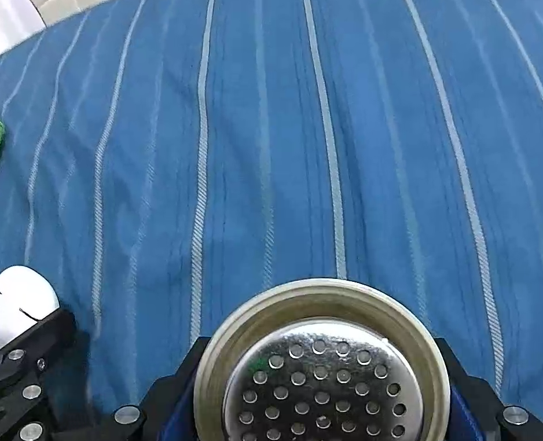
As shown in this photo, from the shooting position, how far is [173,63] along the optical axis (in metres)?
0.207

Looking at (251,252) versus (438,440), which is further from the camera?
(251,252)

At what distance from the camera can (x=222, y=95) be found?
19.0cm

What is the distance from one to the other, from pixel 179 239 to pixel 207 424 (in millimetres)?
103

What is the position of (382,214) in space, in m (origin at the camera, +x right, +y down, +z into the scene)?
(0.049, -0.003, 0.152)

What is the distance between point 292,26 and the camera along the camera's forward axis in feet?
0.653

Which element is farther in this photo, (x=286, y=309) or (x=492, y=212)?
(x=492, y=212)

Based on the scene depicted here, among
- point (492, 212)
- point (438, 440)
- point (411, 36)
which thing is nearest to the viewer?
point (438, 440)

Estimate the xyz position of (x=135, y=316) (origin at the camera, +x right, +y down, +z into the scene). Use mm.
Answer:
(-67, 45, 160)

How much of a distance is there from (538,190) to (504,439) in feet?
0.443

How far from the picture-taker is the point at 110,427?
6.5 centimetres

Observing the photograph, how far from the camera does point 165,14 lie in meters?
0.229

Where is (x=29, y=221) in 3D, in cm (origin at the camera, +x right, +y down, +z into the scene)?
(-16.0, -0.3, 19.5)

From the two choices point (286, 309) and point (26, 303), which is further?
point (26, 303)

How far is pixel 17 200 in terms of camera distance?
0.204m

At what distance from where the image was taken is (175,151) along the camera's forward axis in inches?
7.25

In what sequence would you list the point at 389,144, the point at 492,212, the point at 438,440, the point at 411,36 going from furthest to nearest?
1. the point at 411,36
2. the point at 389,144
3. the point at 492,212
4. the point at 438,440

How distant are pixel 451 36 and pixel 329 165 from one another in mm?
120

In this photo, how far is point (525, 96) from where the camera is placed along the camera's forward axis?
156 mm

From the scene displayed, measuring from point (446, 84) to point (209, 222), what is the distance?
14.4 cm

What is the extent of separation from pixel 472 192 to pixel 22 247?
261 millimetres

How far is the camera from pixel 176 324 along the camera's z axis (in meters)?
0.155
